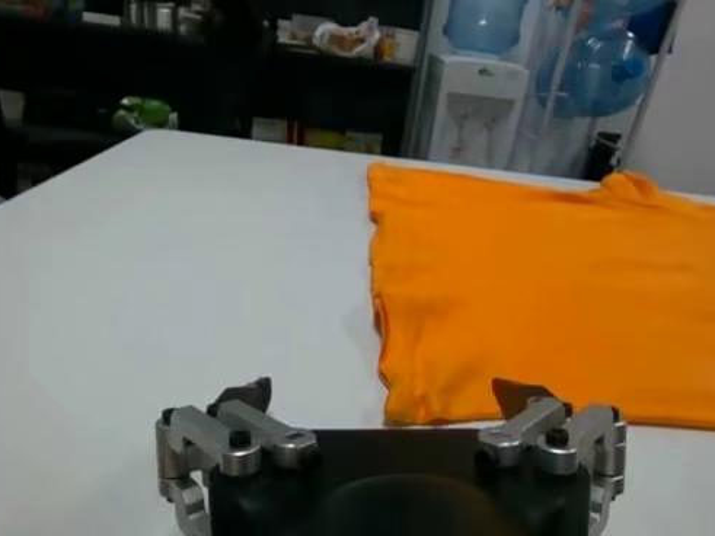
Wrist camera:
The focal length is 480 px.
distance camera to the surface at (21, 191): 184.1 cm
the surface at (693, 267) depth from viewpoint: 43.5 cm
sensor-to-surface at (618, 388) distance: 26.6 cm
